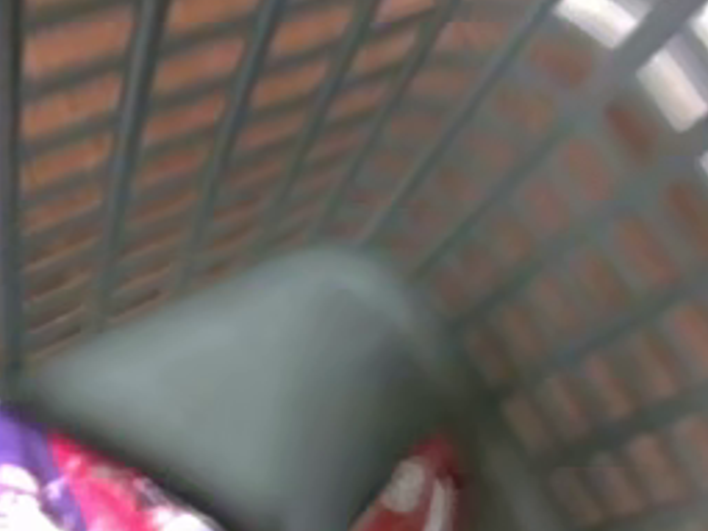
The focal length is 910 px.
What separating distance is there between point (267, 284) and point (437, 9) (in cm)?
14.9

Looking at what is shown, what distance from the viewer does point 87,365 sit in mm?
342

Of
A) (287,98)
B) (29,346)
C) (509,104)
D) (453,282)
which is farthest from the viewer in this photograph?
(453,282)

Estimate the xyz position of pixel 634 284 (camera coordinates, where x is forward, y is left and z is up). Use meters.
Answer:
(0.330, -0.095, -0.008)

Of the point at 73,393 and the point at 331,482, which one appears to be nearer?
the point at 73,393

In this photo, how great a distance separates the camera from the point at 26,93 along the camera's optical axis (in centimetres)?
19.6

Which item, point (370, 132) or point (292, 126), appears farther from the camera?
point (370, 132)

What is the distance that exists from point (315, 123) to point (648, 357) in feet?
0.475

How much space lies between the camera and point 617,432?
0.357m

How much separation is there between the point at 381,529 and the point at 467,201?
5.17 inches

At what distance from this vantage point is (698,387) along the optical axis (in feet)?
1.065

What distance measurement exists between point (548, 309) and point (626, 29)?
113mm

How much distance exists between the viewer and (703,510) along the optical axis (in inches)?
13.33

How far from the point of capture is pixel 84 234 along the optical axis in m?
0.266

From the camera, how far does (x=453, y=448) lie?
39.5cm

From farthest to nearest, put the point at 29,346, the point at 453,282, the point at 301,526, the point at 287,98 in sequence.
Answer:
the point at 453,282 > the point at 301,526 > the point at 29,346 > the point at 287,98

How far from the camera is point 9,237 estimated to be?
242 mm

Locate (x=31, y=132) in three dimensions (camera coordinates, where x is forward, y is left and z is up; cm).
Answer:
(20.9, 7.6, 3.2)

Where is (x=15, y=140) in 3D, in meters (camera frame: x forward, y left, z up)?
(0.207, 0.080, 0.030)

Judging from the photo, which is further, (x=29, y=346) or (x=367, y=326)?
(x=367, y=326)

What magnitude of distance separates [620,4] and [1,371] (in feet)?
0.771

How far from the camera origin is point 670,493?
347mm

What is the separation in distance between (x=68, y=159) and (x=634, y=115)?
0.180m
